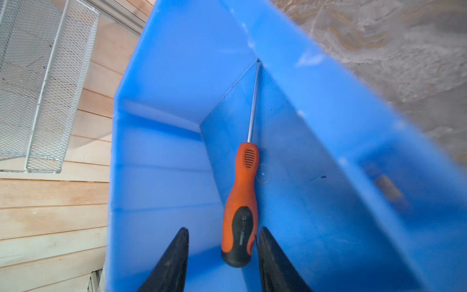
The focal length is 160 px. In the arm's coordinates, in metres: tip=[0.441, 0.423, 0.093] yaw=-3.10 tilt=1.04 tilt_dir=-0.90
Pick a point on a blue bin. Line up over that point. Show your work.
Blue bin: at (360, 236)
Going straight down, the gripper lands at: (275, 222)
Error right in the picture ≈ 0.057 m
Error up in the picture ≈ -0.002 m
Picture right, in the arm's axes = (cos(yaw), sin(yaw)) = (cos(-3.10), sin(-3.10)) = (-0.999, -0.042)
Picture up, in the arm's axes = (-sin(yaw), cos(yaw)) = (0.042, -0.999)
Move = error right · picture right + error up · picture up = 0.057 · (-0.999, -0.042) + (-0.002) · (0.042, -0.999) = (-0.057, 0.000) m
Target = tip + move = (0.441, 0.423) + (-0.057, 0.000) = (0.384, 0.423) m
Distance to move = √((-0.057)² + 0.000²) = 0.057 m
Lined up before the move (within 0.02 m)? 0.057 ≥ 0.02, so no
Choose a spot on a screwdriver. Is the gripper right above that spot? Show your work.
Screwdriver: at (240, 211)
Going straight down, the gripper lands at: (275, 222)
Error right in the picture ≈ -0.020 m
Error up in the picture ≈ 0.009 m
Picture right, in the arm's axes = (cos(yaw), sin(yaw)) = (cos(-3.10), sin(-3.10)) = (-0.999, -0.042)
Picture up, in the arm's axes = (-sin(yaw), cos(yaw)) = (0.042, -0.999)
Move = error right · picture right + error up · picture up = -0.020 · (-0.999, -0.042) + 0.009 · (0.042, -0.999) = (0.020, -0.008) m
Target = tip + move = (0.441, 0.423) + (0.020, -0.008) = (0.461, 0.415) m
Distance to move = √(0.020² + (-0.008)²) = 0.022 m
Lined up (within 0.02 m)? 0.022 ≥ 0.02, so no
